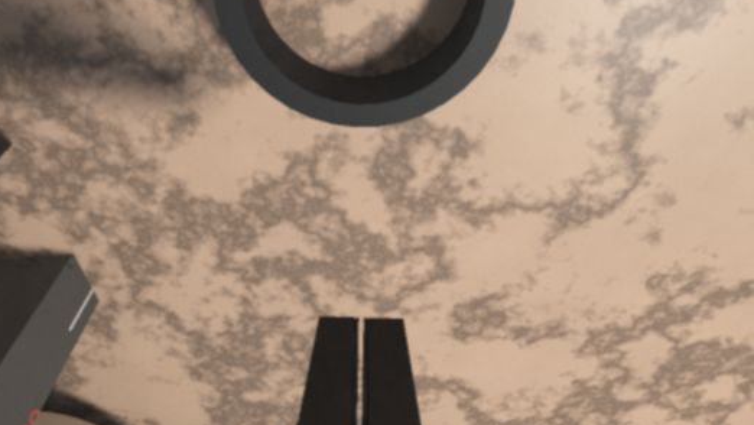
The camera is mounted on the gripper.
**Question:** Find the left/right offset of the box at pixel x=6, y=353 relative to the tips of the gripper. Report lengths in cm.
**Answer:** left 14.0 cm

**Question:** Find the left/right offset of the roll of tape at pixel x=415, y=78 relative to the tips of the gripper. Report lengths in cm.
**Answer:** right 1.8 cm

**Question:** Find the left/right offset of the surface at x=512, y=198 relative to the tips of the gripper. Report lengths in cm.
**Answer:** right 6.6 cm

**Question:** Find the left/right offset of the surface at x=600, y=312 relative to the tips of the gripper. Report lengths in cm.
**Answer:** right 12.3 cm

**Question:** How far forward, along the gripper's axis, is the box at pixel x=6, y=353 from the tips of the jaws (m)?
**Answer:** 0.049 m

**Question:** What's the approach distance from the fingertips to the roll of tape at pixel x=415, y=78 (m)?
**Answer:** 0.094 m

